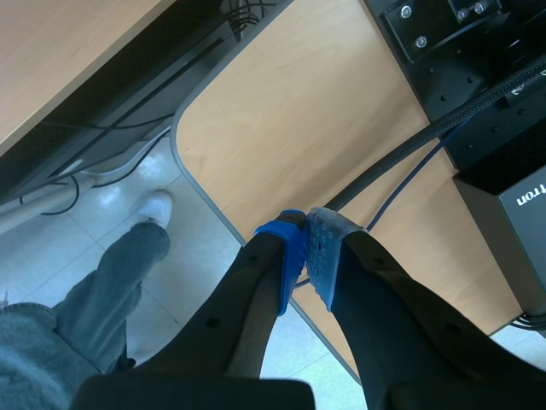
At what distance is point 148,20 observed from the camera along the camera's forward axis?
328 mm

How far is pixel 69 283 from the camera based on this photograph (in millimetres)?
1141

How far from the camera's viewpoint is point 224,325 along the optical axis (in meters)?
0.068

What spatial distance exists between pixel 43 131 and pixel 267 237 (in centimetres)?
48.6

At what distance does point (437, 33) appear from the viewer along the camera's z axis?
1.002 feet

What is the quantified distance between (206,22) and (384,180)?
331 mm

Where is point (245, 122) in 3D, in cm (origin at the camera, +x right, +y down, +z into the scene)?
(-3.1, -9.0, 34.0)

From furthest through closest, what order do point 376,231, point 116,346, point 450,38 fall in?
1. point 116,346
2. point 376,231
3. point 450,38

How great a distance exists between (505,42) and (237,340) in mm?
357

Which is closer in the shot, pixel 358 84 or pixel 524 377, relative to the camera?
pixel 524 377

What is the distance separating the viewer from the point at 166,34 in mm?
446

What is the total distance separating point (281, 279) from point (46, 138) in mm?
506

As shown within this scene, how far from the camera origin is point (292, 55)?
32.1cm

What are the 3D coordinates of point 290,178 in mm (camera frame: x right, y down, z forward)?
(16, -36, 361)

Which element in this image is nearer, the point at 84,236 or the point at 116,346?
the point at 116,346

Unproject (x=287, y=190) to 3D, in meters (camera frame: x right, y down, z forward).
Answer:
(0.012, -0.022, 0.365)

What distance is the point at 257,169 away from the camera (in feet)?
1.169

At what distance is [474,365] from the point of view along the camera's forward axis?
2.27 inches

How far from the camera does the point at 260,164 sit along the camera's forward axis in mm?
355

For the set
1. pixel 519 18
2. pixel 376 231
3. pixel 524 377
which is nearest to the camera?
pixel 524 377

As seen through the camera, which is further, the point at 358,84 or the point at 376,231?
the point at 376,231

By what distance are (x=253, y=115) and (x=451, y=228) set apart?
0.260 metres

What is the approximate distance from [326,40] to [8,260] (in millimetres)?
1258
